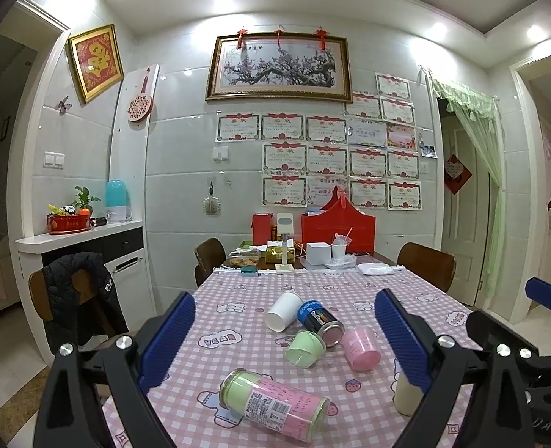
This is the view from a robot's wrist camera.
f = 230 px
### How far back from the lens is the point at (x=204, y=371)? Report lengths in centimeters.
Measured from the camera, the point at (x=204, y=371) is 33.9 cm away.

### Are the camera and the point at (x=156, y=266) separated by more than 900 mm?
Yes.

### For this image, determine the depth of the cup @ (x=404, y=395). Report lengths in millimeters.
In camera coordinates, the cup @ (x=404, y=395) has a depth of 213 mm.

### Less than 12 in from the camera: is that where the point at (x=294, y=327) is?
No.

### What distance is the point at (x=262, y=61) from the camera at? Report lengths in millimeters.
The depth of the point at (x=262, y=61) is 1314 mm.

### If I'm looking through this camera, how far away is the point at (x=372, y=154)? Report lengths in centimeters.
The camera sees the point at (x=372, y=154) at a depth of 138.3 cm.

